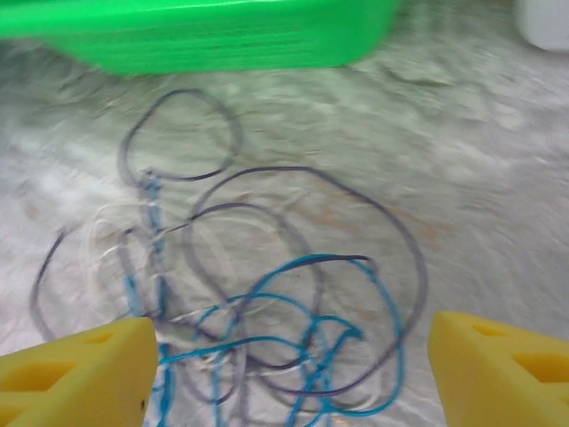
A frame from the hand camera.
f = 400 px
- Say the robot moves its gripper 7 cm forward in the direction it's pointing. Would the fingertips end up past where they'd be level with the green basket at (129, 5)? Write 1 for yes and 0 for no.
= 0
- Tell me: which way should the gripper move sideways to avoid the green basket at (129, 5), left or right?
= right
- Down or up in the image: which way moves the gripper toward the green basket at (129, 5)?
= up
